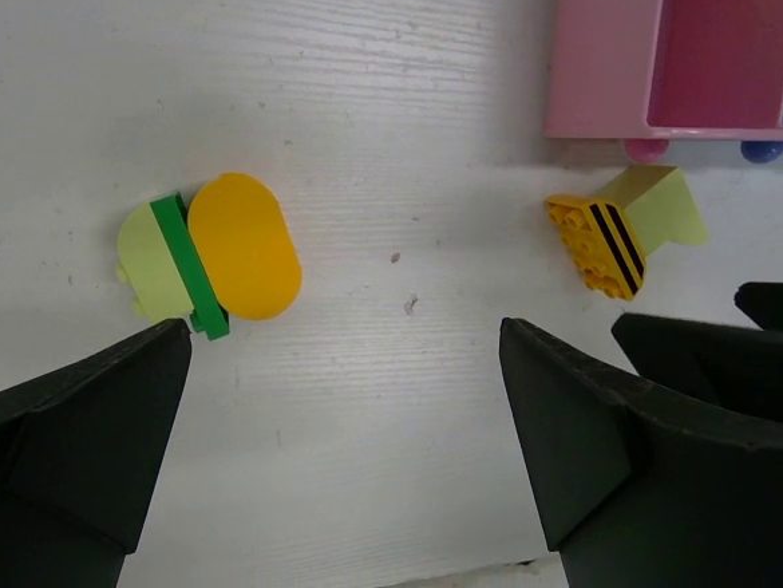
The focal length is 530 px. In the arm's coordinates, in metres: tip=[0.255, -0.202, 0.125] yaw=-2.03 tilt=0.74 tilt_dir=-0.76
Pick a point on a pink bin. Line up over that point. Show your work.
Pink bin: at (671, 39)
Where the gripper would land: (298, 276)
Error right in the image ≈ 0.206 m
Error up in the image ≈ 0.114 m
Image right, in the arm's axes = (cos(yaw), sin(yaw)) = (cos(-2.03), sin(-2.03)) = (-0.443, -0.896)
Image up, in the arm's axes = (-sin(yaw), cos(yaw)) = (0.896, -0.443)
Move = error right × image right + error up × image up = 0.206 × (-0.443, -0.896) + 0.114 × (0.896, -0.443) = (0.011, -0.235) m
New position = tip + move = (0.255, -0.202) + (0.011, -0.235) = (0.266, -0.437) m
Distance to move = √(0.011² + (-0.235)²) = 0.235 m
Lined up before the move (within 0.02 m)? 0.235 ≥ 0.02, so no
